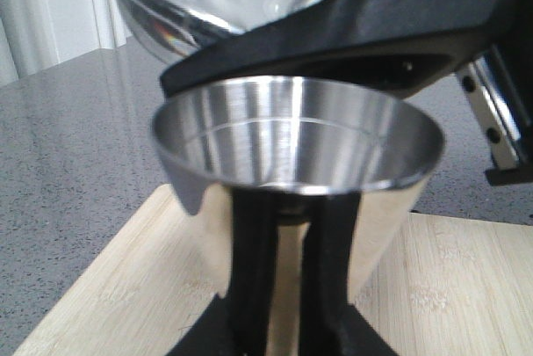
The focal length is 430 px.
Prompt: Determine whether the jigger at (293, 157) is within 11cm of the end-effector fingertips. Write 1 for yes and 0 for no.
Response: 1

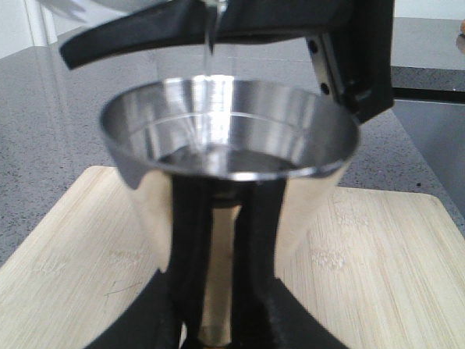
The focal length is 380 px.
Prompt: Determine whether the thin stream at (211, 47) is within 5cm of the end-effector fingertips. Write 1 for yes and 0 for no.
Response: 0

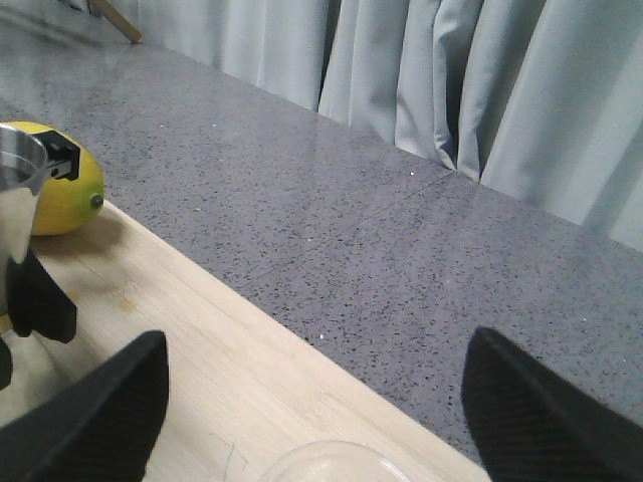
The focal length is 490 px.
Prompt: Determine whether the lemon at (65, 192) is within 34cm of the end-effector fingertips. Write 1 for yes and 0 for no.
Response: 1

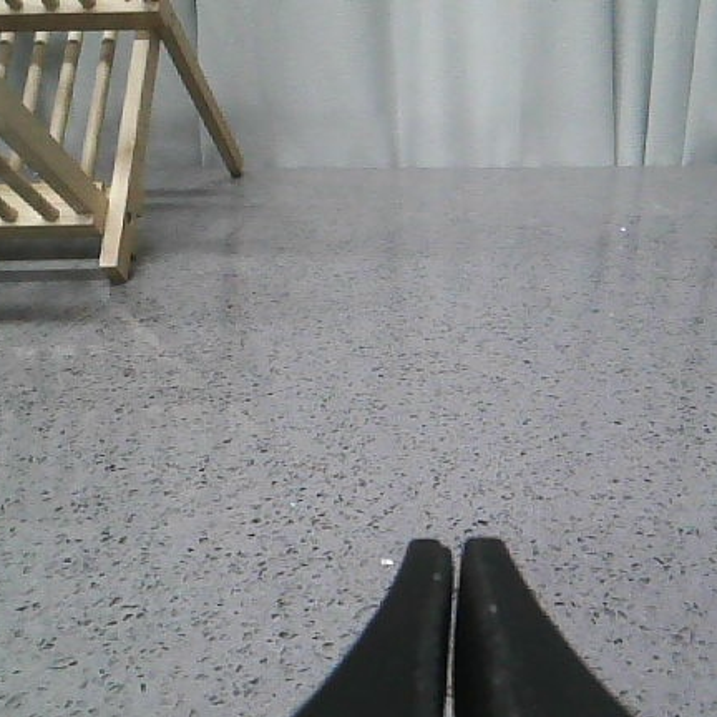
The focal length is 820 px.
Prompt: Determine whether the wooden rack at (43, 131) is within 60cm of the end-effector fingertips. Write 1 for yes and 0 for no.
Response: 1

